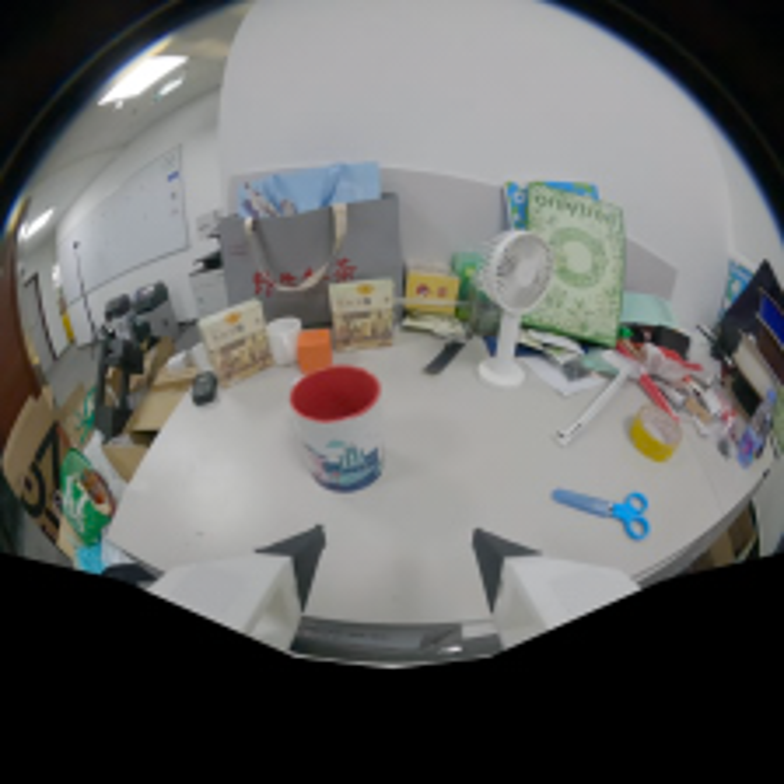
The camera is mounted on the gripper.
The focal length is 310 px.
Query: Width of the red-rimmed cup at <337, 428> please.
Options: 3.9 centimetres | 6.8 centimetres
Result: 6.8 centimetres
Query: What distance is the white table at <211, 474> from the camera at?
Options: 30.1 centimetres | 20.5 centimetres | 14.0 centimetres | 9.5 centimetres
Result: 30.1 centimetres
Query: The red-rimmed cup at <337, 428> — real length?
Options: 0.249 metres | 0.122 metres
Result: 0.122 metres
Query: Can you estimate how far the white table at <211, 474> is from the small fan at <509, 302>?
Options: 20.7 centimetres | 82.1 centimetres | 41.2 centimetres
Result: 41.2 centimetres
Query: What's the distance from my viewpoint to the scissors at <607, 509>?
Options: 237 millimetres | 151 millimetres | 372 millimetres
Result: 237 millimetres
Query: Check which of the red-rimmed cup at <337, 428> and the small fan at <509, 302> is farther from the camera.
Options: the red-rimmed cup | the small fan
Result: the small fan
